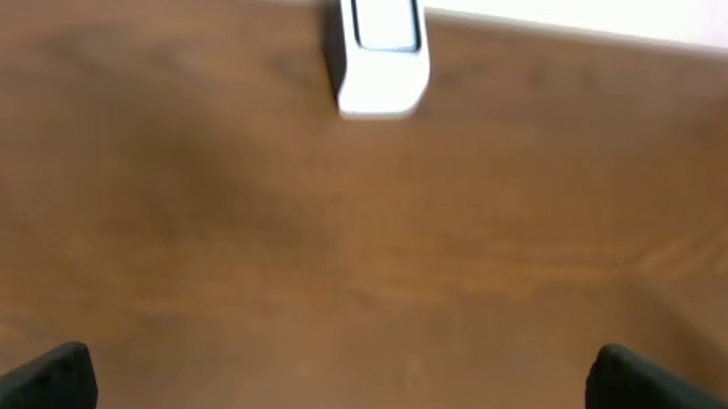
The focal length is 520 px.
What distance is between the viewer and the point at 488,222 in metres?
0.550

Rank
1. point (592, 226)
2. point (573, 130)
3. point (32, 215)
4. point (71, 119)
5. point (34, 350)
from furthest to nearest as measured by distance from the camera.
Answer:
1. point (573, 130)
2. point (592, 226)
3. point (71, 119)
4. point (32, 215)
5. point (34, 350)

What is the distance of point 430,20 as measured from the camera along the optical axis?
658 mm

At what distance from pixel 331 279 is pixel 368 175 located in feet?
0.387

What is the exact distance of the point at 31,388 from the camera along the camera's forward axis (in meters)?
0.076

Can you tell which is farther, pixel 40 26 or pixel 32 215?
pixel 40 26

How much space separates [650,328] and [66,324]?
21.95 inches

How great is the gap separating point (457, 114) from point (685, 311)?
0.335m

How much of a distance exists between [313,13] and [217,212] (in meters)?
0.276

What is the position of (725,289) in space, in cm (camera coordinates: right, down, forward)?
(43.1, 10.1, 64.2)

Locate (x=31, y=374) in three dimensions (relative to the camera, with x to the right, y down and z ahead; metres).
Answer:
(-0.051, 0.026, 0.078)

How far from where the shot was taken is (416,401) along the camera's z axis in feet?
1.434

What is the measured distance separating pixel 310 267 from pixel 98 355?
0.177m

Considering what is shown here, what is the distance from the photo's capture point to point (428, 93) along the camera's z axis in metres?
0.600

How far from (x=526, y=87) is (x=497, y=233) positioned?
8.98 inches

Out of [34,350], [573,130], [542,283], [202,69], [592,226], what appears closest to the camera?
[34,350]

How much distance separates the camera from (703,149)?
0.754 metres

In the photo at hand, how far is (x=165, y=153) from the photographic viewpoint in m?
0.448

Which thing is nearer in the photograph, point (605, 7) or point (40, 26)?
point (40, 26)

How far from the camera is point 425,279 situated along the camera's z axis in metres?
0.492

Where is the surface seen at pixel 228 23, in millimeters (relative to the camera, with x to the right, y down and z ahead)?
(-143, -191, 536)

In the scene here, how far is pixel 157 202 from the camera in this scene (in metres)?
0.427

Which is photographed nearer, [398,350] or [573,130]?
[398,350]
